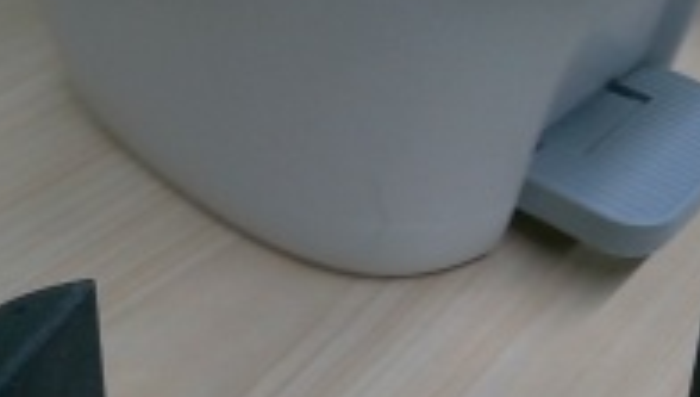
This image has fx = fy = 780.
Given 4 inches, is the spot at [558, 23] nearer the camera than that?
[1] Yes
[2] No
[2]
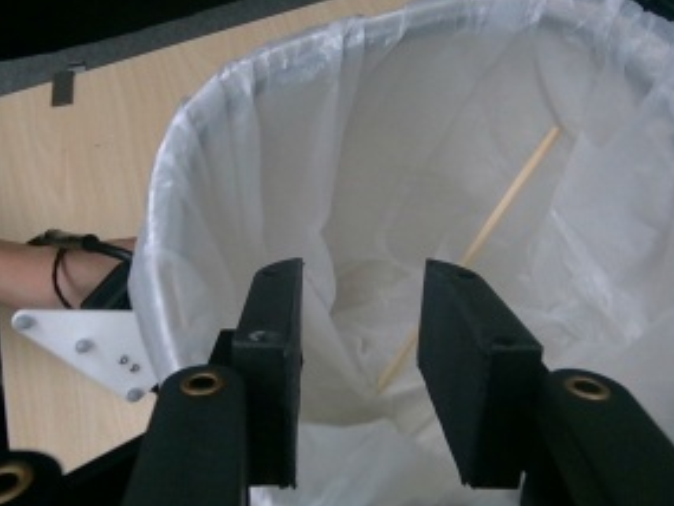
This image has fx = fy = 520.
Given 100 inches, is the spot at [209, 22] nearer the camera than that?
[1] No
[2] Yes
[2]
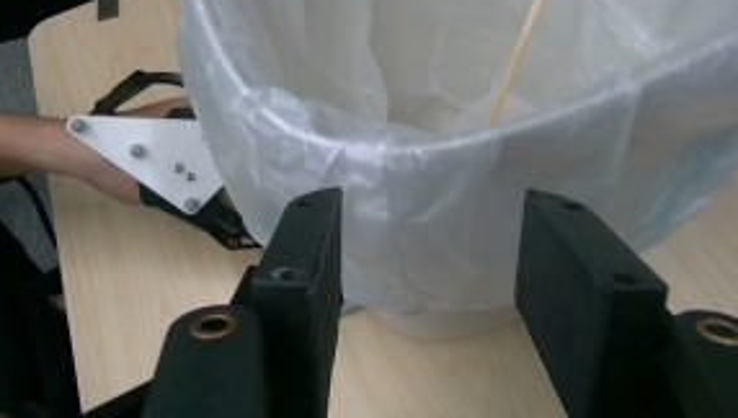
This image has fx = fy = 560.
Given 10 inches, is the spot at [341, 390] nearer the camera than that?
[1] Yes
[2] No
[2]
